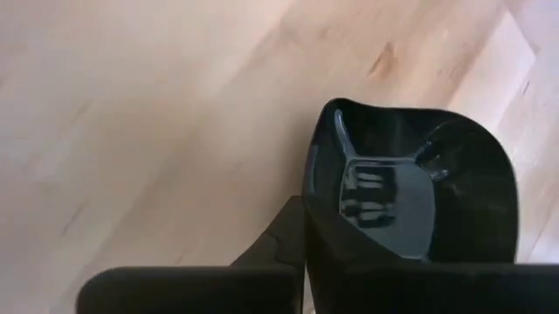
Is the point at (64, 147) at less than 200 millimeters from the camera?

yes

What depth does the camera see the glossy black rounded plate located at (410, 192) at? Use a full sentence.

From the look of it, the glossy black rounded plate located at (410, 192) is 128 millimeters from the camera.

distance from camera to the point at (163, 53)? Use a full sentence.

From the lens, the point at (163, 53) is about 99 millimeters away.

Camera-to-point at (483, 44) range? Use a full sentence.

The range from the camera to the point at (483, 44) is 159 millimeters.

Need to know the nearer one: the point at (24, 139) or the point at (473, 20). Use a full sentence.

The nearer to the camera, of the point at (24, 139) and the point at (473, 20), is the point at (24, 139).

Report the depth value at the point at (318, 214). Use a full sentence.

The picture puts the point at (318, 214) at a depth of 86 millimeters.

Give me the range from the camera to the point at (74, 173). Use a full sentence.

The point at (74, 173) appears at a camera distance of 92 millimeters.

